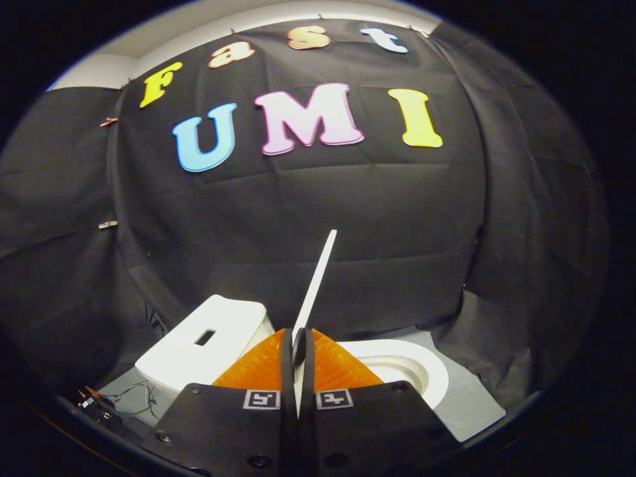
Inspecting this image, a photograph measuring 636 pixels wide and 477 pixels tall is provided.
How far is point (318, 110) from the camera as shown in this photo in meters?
0.68

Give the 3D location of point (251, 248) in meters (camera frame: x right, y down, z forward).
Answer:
(-0.258, 0.042, 0.815)

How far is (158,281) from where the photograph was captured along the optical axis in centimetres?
88.6

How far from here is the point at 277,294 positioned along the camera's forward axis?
866 mm

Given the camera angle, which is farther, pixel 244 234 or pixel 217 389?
pixel 244 234

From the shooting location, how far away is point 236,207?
2.527ft

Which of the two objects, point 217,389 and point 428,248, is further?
point 428,248

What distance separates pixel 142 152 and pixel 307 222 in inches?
35.55

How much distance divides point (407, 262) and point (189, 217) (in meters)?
0.91

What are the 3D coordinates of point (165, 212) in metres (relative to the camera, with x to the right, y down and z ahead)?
(-0.670, -0.139, 0.785)

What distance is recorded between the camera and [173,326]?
919 millimetres

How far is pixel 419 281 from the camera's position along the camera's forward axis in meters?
0.83

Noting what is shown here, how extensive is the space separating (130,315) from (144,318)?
0.335 ft

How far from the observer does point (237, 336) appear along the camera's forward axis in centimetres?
41.2

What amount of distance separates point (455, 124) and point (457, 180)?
293 mm

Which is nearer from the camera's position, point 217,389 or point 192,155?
point 217,389

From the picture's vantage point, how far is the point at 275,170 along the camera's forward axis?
0.73 meters

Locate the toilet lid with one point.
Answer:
(318, 277)
